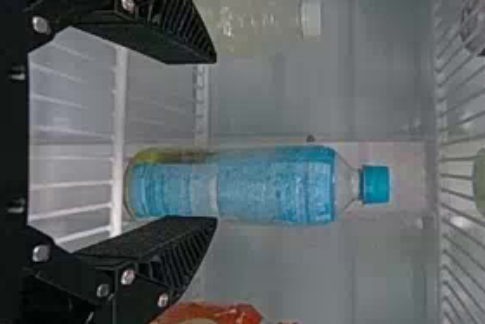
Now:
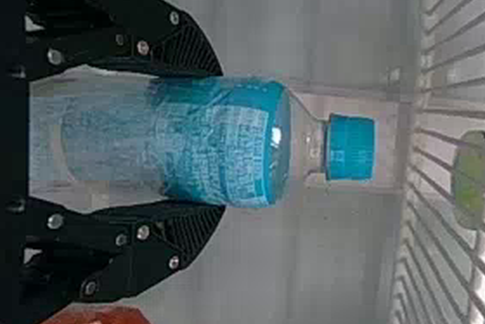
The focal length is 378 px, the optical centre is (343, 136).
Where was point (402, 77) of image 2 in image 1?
[424, 122]
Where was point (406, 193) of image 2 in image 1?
[440, 211]
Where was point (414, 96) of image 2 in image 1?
[436, 135]
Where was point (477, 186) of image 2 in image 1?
out of view
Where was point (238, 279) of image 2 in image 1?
[308, 300]
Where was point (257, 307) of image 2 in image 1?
out of view
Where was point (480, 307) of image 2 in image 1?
out of view
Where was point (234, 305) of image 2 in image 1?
out of view
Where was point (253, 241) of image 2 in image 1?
[319, 266]
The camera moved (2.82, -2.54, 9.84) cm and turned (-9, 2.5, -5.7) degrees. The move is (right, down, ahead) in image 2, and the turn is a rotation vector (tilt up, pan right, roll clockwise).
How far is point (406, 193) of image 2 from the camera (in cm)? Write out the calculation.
Same point in image 1: (440, 211)
Lens distortion: small
Corrected for the turn = (440, 211) rotated by (9, -2.5, 5.7) degrees = (416, 158)
Disparity in y = 158 - 193 = -35 px
Pixels from centre = 158 - 136 = 22 px
Depth = (focal length × move down - pixels from centre × move ahead) / disparity = (378 × (-2.54) - 22 × 9.84) / (-35) = (-960.12 - 216.48) / (-35) = -1176.6 / (-35) = 33.6 cm
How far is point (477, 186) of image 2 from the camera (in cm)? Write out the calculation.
Same point in image 1: out of view, so can't triangulate
Estimated depth ≈ 18.4 cm
